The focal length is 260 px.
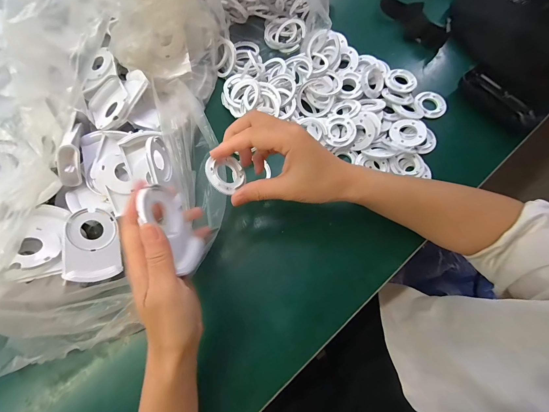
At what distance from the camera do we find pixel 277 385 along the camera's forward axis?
0.281 metres

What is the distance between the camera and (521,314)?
0.230 m

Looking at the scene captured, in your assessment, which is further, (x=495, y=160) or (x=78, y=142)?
(x=495, y=160)

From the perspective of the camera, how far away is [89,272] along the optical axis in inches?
11.07

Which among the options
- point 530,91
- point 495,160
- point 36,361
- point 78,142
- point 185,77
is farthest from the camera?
point 530,91

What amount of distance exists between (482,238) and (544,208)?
0.069m

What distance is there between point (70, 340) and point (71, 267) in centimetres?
8.2

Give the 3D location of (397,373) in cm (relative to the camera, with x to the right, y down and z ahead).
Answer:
(13.5, 18.5, 30.3)

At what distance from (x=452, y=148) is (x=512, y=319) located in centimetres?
25.3

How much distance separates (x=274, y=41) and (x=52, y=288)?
0.453m

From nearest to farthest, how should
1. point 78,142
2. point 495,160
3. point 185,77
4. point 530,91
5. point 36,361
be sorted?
point 36,361, point 78,142, point 185,77, point 495,160, point 530,91

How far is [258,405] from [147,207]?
0.228 metres

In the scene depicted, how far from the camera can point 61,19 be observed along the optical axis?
0.374 m

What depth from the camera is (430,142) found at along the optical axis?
37.8 centimetres

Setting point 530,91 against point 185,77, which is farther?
point 530,91

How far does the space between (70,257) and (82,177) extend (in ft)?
0.328

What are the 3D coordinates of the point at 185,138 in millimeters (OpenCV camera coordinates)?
(-117, -88, 334)

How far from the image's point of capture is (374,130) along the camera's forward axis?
351 millimetres

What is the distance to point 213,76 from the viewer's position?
0.399m

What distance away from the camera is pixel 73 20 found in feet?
1.261

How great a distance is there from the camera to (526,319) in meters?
0.226

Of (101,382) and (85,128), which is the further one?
(85,128)

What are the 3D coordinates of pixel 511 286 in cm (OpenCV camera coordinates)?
(23.9, 8.1, 28.2)
